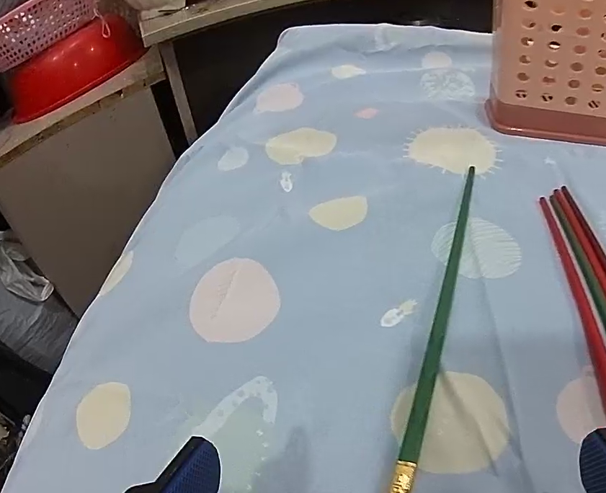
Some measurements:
### Can you tell how much farther the camera is from the surface at column 122, row 114 than from the surface at column 251, row 407 (centimetres)?
46.7

### Could you estimate how far the surface at column 465, row 352 is from the camera (centimetres)?
17.5

### Depth order question: does the surface at column 216, row 94 come after the surface at column 455, row 198 going away from the camera? Return a boolean.
true

### the depth at the surface at column 346, row 234 (centimetres)?
24.1

